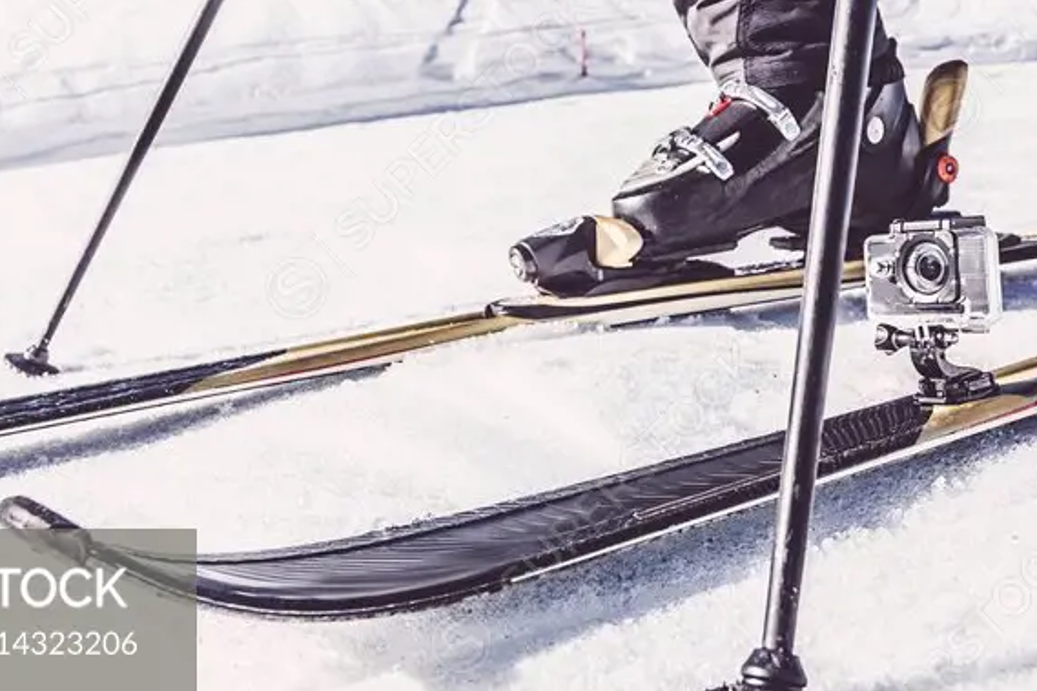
range to the ski boot located at <748, 188> ... 0.944 m.
closer: the camera mount or the spot at <740, 37> ... The camera mount.
depth reading for the spot at <152, 394> ... 0.763 m.
